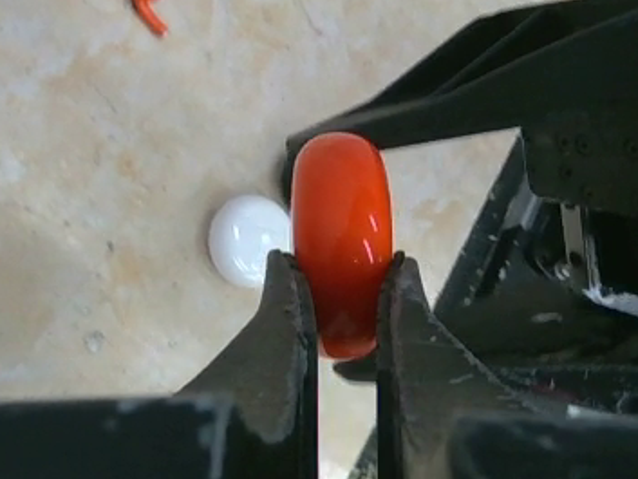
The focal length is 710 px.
1. What is the depth value of the spot at pixel column 331, row 107?
(A) 9.8 centimetres (B) 43.7 centimetres (C) 4.6 centimetres (D) 20.7 centimetres
(B)
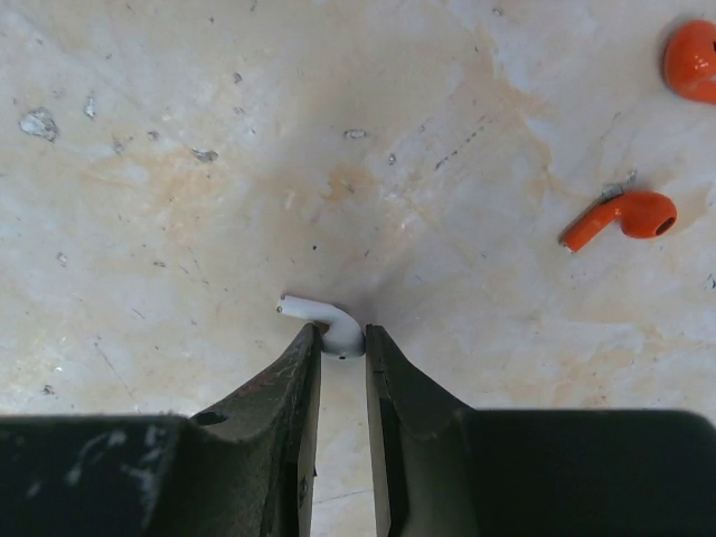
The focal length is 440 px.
2. What is the depth value of the spot at pixel column 13, row 307?
(A) 5.8 centimetres (B) 8.9 centimetres (C) 13.7 centimetres
(C)
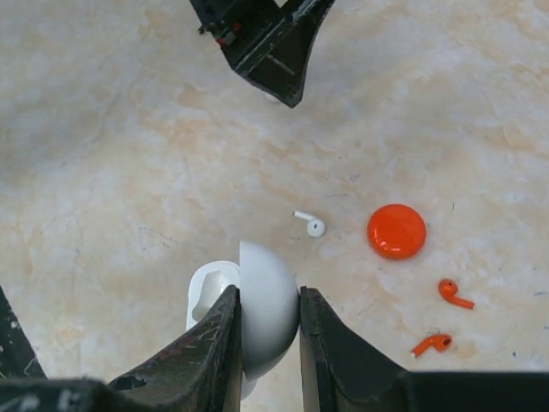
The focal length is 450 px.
3. What is the depth value of the spot at pixel column 520, row 148?
(A) 141.0 centimetres (B) 41.6 centimetres (C) 76.6 centimetres (D) 22.6 centimetres
(B)
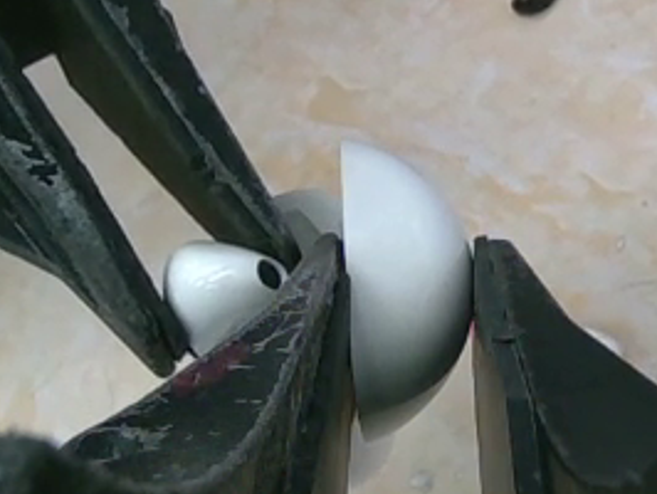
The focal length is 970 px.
4. What is the depth value of the spot at pixel column 265, row 300?
(A) 13.6 centimetres (B) 51.6 centimetres (C) 26.5 centimetres
(A)
